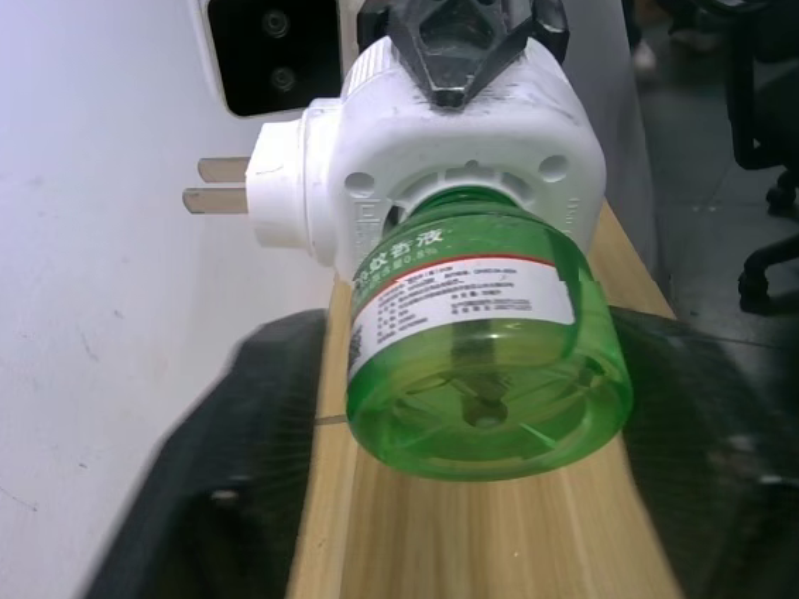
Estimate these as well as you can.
width of the green translucent liquid bottle at (490, 376) in scene = 3.7 cm.
the green translucent liquid bottle at (490, 376) distance to camera = 7.4 cm.
